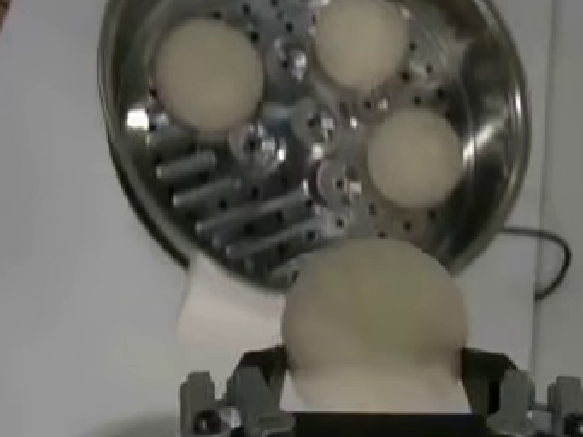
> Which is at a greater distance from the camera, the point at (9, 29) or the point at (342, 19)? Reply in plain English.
The point at (9, 29), it's more distant.
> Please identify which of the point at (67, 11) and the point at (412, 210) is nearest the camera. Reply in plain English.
That would be the point at (412, 210).
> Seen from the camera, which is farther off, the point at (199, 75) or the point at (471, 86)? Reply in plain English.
It would be the point at (471, 86).
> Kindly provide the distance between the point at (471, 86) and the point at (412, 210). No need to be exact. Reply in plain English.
My estimate is 4 inches.
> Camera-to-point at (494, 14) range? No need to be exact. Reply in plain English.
Somewhere near 16 inches.
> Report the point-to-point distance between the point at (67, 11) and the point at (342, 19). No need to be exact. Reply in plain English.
My estimate is 12 inches.
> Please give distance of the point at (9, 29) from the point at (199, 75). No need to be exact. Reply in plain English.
They're about 11 inches apart.
